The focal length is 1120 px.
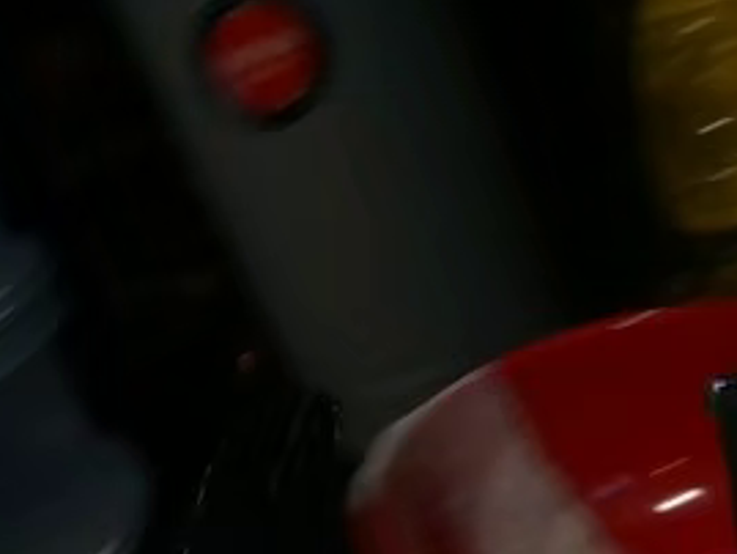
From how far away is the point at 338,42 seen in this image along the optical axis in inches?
14.64

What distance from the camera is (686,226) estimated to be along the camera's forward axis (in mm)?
465

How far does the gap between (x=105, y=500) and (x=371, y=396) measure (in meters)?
0.116

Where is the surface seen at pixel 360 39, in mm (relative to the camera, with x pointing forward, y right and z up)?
(373, -2, 80)

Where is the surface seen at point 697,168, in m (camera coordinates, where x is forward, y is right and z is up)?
(0.455, 0.138, 0.046)

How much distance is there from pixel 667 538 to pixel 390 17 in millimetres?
192

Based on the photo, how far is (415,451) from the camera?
0.937 feet

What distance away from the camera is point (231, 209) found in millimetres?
411

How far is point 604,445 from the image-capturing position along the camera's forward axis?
0.310 metres

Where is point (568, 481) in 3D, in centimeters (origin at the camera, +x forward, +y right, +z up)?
(31.2, 5.7, -5.7)

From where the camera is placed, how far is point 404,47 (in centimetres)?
37.9

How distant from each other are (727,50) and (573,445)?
0.206 metres

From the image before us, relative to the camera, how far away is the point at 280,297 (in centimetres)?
42.0

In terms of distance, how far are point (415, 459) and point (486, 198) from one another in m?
0.145

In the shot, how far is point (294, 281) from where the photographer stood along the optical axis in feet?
1.347

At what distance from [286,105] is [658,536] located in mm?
185

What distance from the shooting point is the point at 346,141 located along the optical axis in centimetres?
38.2

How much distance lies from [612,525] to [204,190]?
0.200 meters
